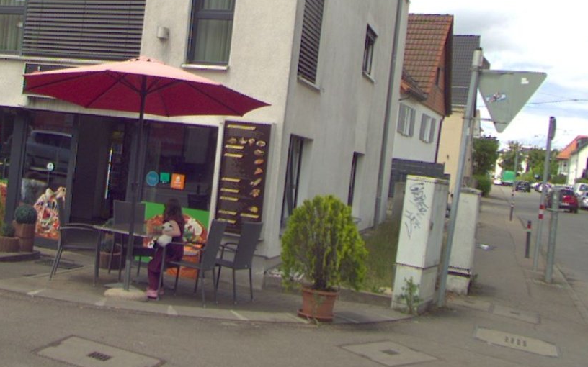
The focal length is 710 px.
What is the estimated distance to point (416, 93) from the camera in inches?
1203

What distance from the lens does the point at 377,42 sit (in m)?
15.9

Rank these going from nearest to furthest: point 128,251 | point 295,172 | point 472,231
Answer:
point 128,251, point 472,231, point 295,172

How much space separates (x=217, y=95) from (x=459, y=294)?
4688 millimetres

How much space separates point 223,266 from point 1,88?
200 inches

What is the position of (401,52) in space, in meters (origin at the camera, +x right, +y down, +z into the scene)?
(2.71, -3.31, 19.25)

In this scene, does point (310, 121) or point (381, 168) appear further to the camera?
point (381, 168)

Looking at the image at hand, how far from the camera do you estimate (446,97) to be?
1496 inches

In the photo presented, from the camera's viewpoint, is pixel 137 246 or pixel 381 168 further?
pixel 381 168

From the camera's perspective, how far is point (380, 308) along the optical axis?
9.14 metres

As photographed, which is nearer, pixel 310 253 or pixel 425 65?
pixel 310 253

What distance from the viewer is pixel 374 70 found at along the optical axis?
15.9 meters

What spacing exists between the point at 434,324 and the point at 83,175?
32.6 ft

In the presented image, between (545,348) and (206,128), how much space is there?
4981 millimetres

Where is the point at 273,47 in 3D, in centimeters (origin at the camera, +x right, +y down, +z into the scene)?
(-29, -176, 962)

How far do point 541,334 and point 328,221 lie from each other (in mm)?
3306

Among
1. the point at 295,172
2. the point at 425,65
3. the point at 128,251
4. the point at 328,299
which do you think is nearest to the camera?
the point at 328,299

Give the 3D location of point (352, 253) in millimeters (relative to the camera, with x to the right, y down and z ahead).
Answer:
(515, 622, 6866)

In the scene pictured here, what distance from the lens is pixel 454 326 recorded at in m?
8.17

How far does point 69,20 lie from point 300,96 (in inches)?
148

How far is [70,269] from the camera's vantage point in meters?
9.76

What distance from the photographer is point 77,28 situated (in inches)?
414

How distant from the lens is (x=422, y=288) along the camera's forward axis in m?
8.34
